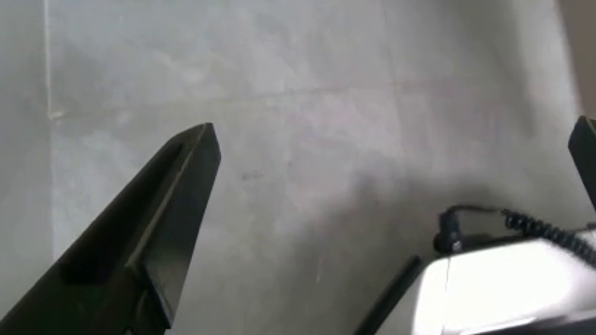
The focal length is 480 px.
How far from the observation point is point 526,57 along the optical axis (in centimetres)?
79.0

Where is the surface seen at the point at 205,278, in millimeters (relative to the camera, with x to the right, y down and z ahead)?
(-136, 167, 742)

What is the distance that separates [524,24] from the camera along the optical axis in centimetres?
79.8

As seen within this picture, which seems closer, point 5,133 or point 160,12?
point 5,133

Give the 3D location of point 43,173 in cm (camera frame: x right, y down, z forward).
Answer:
(-36.8, 0.8, 74.5)

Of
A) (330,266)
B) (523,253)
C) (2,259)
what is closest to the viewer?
(523,253)

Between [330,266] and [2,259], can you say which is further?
[330,266]

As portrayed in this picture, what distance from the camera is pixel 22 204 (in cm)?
68.8

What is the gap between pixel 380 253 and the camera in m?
0.747

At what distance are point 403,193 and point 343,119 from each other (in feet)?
0.511

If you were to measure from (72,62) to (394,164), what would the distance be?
0.530 meters

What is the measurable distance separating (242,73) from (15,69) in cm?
31.0

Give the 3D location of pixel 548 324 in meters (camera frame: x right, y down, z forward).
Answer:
(0.275, 0.174, 0.497)

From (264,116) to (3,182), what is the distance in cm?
35.6

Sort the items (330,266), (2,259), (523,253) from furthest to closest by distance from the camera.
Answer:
(330,266) → (2,259) → (523,253)

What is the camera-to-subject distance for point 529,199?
75.7 cm

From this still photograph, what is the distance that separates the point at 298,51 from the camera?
31.34 inches

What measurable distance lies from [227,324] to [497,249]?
0.417 metres

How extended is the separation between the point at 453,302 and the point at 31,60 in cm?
68.0

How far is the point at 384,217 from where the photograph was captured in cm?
75.5

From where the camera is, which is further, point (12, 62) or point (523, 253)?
point (12, 62)

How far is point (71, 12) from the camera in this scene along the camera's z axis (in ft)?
2.615

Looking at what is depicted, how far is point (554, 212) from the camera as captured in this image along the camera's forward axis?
2.468ft
